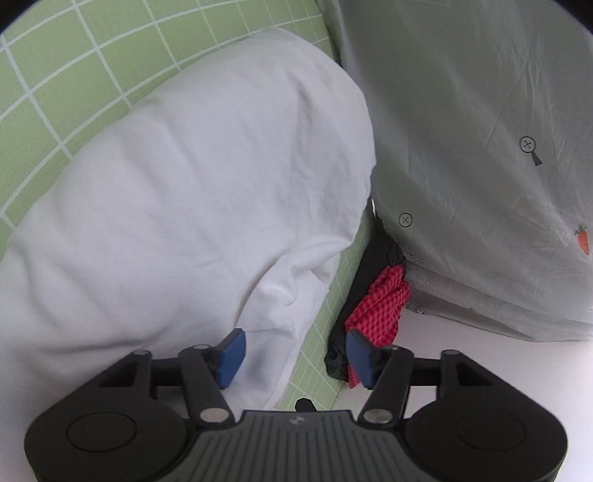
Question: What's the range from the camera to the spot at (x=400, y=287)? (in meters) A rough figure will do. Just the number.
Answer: 0.50

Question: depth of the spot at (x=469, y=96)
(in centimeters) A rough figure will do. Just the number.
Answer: 26

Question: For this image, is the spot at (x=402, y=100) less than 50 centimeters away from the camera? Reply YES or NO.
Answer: YES

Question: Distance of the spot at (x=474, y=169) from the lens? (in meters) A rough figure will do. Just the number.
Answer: 0.34

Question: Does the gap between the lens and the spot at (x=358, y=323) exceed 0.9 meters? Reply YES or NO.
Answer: NO

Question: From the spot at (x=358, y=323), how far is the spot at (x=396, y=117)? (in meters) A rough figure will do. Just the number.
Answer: 0.33

